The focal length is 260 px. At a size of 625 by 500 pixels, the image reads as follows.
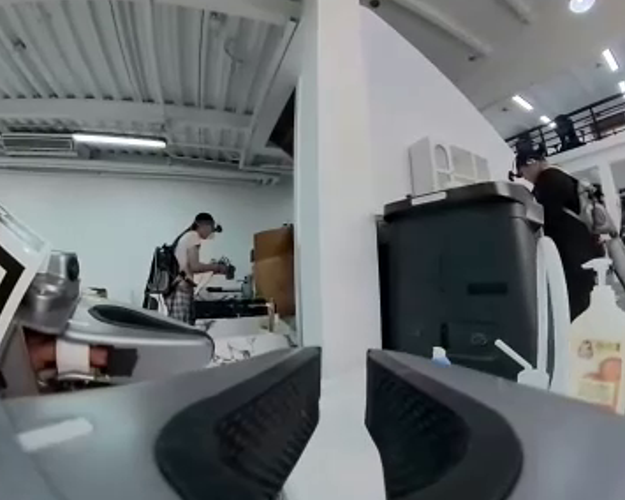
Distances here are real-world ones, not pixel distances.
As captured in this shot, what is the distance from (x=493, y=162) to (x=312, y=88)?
2903 mm

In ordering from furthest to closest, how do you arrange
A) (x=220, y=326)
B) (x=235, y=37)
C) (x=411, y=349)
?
1. (x=235, y=37)
2. (x=220, y=326)
3. (x=411, y=349)

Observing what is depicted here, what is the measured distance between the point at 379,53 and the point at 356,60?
1685 mm

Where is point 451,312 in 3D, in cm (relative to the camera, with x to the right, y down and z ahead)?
(44.9, 21.4, 79.4)

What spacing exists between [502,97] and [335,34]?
5494mm

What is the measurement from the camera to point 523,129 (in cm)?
440.1

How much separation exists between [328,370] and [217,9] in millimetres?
2098

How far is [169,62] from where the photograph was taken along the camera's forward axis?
6.325 feet

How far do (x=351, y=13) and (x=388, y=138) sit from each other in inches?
47.81

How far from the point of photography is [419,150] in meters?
2.165

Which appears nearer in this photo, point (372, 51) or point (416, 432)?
point (416, 432)

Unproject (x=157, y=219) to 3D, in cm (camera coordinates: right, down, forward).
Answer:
(-229.5, -41.3, 368.4)

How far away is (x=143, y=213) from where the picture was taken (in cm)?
361.4

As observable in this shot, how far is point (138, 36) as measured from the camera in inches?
61.34

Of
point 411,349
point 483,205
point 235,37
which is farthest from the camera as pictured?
point 235,37

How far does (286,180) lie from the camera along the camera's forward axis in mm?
4235

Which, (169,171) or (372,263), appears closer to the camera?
(372,263)

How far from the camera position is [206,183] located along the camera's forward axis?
12.925ft

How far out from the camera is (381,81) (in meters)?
2.162

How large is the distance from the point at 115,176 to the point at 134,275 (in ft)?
4.863

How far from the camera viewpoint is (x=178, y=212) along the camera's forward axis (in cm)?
379.5

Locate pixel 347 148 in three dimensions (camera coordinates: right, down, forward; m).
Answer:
(0.133, -0.395, 0.978)

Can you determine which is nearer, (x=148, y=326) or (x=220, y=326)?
(x=148, y=326)
